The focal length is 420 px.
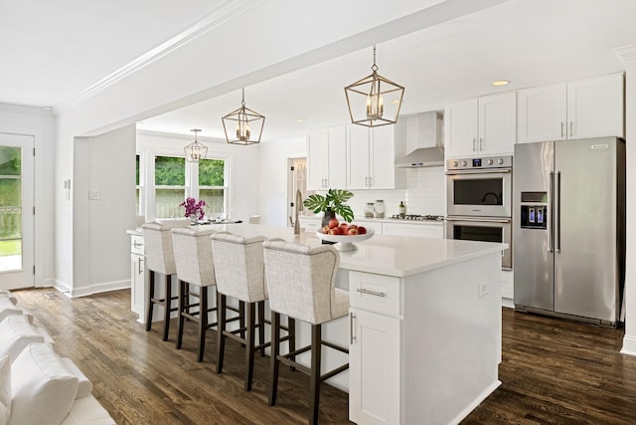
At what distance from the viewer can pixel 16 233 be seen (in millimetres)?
5699

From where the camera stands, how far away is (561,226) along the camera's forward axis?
4.32 meters

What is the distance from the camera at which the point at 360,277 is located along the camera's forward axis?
2.21 metres

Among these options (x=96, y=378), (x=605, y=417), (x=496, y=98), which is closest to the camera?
(x=605, y=417)

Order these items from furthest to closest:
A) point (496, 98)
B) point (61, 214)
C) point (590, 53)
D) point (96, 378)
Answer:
point (61, 214) > point (496, 98) > point (590, 53) > point (96, 378)

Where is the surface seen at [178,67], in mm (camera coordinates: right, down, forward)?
(-1110, -1153, 3375)

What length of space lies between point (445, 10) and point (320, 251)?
129cm

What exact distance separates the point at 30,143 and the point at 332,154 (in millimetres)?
4353

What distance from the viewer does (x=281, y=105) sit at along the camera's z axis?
546cm

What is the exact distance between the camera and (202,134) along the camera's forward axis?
8.13 meters

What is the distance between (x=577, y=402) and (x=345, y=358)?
1.47 m

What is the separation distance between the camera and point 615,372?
3076 millimetres

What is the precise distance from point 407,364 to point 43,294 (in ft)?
17.6

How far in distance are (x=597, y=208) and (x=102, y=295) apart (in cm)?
580

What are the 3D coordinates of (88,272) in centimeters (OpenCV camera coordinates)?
(-302, 79, 559)

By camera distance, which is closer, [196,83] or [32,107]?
[196,83]

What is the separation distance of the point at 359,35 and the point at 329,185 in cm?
510

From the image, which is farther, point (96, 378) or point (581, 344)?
point (581, 344)

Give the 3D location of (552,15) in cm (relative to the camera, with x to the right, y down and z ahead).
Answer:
(153, -128, 277)

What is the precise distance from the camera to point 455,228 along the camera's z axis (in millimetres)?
5223

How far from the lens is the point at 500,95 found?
4797 mm

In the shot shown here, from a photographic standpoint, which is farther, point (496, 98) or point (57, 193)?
point (57, 193)

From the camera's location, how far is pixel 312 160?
7.42 m
